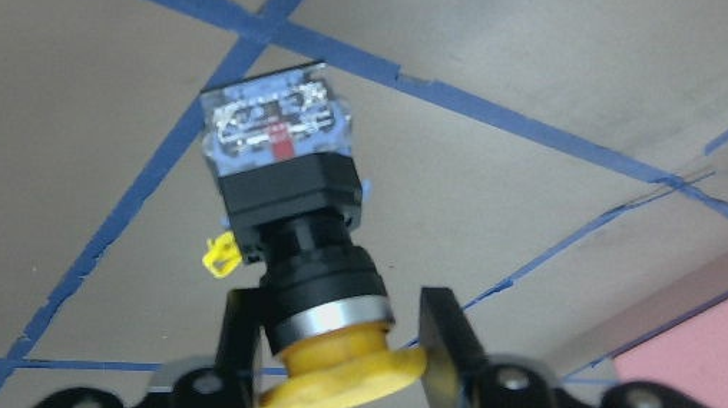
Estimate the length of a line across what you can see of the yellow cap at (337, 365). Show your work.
Actual size: about 1.6 cm
Opposite edges: (328, 332), (350, 406)
Size in pixels = sqrt((350 - 328)^2 + (406 - 332)^2) = 77 px
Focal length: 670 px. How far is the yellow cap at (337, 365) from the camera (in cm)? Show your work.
Depth = focal length * actual size / size in pixels = 670 * 1.6 / 77 = 13.9 cm
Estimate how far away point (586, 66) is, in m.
0.257
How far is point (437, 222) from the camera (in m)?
0.328
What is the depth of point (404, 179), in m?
0.292
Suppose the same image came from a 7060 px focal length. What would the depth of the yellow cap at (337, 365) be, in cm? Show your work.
Depth = focal length * actual size / size in pixels = 7060 * 1.6 / 77 = 146.7 cm
